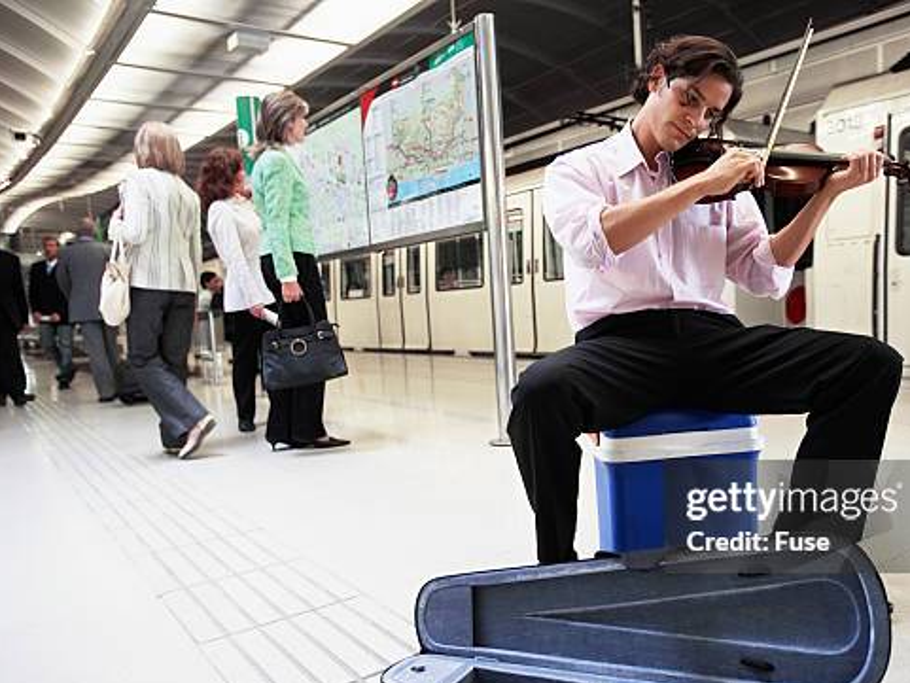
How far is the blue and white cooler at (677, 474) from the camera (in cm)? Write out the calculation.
Edges: (594, 483), (757, 483)
Physical size ≈ 31.9 cm
Apparent size = 757 − 594 = 163 px
Focal length ≈ 720 px
Distance = focal length × physical size / apparent size = 720 × 31.9 / 163 = 140.9 cm
